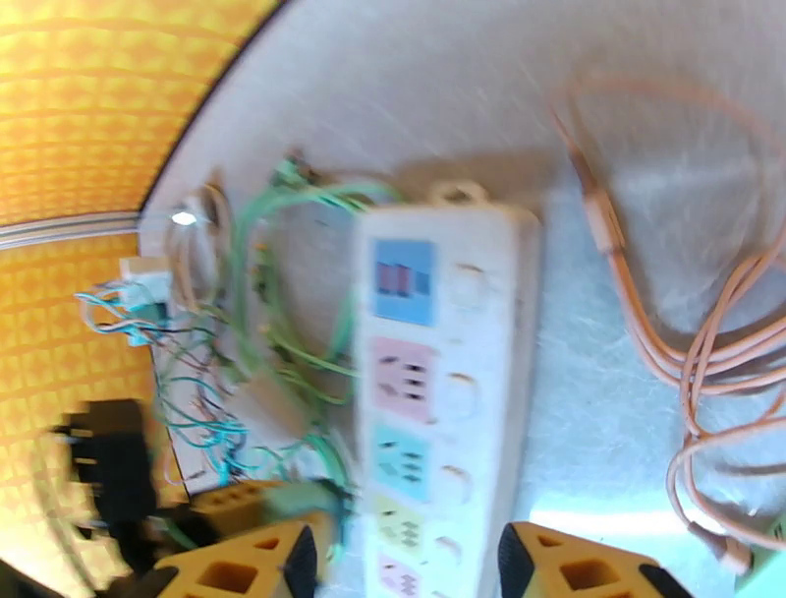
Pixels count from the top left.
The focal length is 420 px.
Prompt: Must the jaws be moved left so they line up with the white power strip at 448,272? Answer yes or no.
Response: no

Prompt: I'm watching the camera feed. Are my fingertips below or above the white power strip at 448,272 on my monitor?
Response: Below.

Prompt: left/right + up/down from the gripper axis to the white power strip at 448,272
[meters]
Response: Right: 0.014 m and up: 0.028 m.

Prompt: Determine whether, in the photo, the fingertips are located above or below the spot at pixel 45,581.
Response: Above.

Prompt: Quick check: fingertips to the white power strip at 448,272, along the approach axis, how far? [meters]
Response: About 0.092 m.

